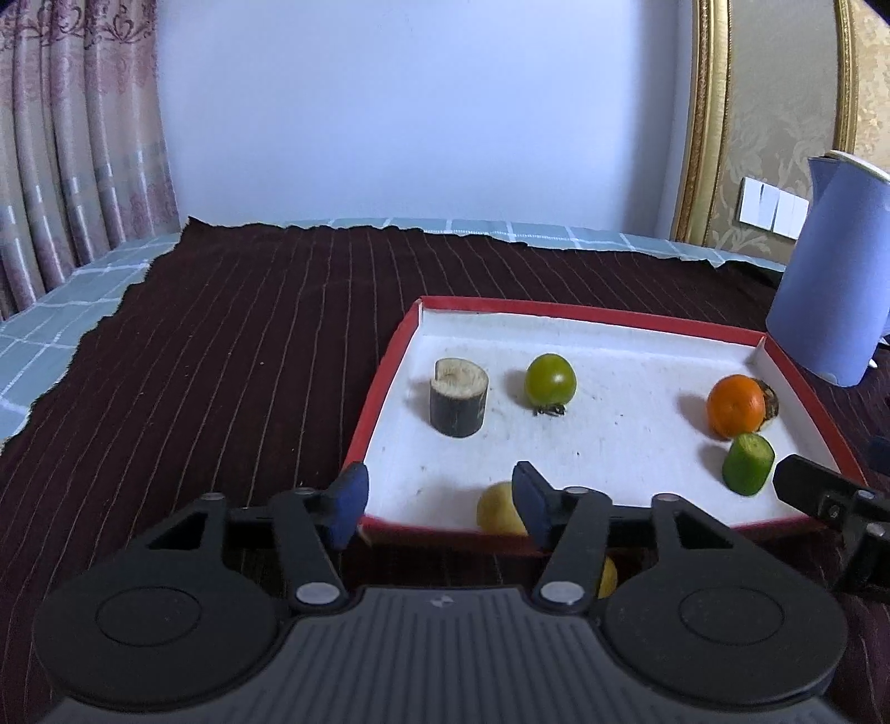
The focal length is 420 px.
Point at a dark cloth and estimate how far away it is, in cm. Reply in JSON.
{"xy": [223, 346], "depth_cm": 32.0}
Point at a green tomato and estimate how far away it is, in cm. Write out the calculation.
Pixel: (551, 380)
Endpoints: (544, 413), (556, 354)
Apparent span = sqrt((556 - 544)^2 + (413 - 354)^2) = 60 px
Real span ≈ 3.8 cm
Depth = focal length * real span / apparent span = 420 * 3.8 / 60 = 26.6 cm
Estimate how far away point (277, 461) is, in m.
0.23
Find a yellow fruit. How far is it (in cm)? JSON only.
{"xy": [498, 508], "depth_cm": 17.8}
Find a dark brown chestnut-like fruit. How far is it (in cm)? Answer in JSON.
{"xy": [769, 400], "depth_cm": 23.2}
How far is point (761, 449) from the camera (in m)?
0.19
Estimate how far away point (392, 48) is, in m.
0.64
